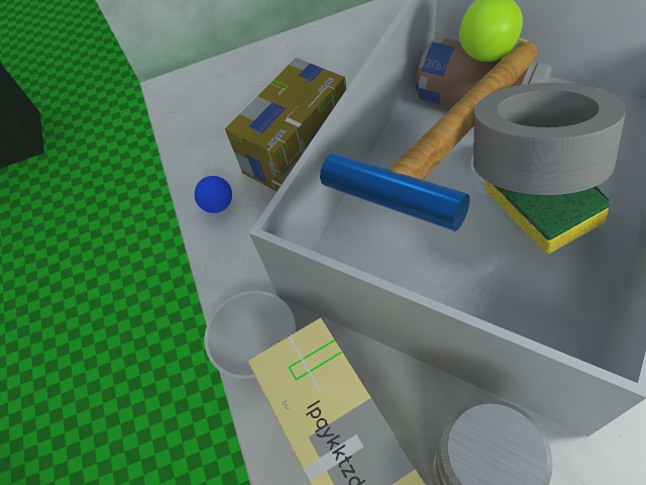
The distance between the lens and the bowl located at x=246, y=330 is 51.0 cm.
Of pixel x=60, y=35 and the box located at x=284, y=121, the camera is closer to the box located at x=284, y=121.
The picture puts the ball located at x=213, y=194 at a depth of 56.2 cm.
Pixel x=440, y=224 lies at roughly 35.9 cm from the camera.
